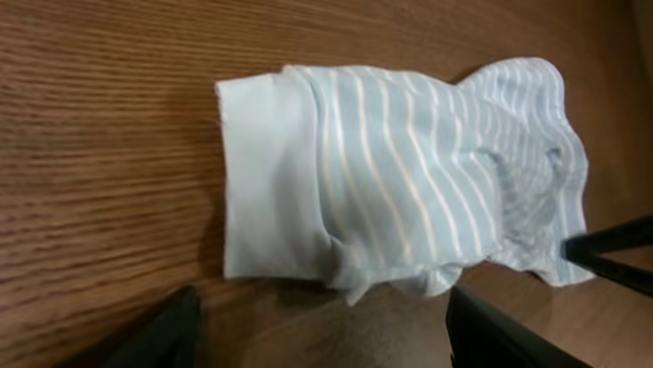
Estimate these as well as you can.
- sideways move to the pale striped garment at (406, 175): Right 3.0 cm
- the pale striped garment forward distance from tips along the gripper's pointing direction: 4.1 cm
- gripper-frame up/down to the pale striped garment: Up 2.2 cm
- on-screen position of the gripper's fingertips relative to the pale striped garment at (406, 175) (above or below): Below
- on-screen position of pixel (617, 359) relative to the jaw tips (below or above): Below
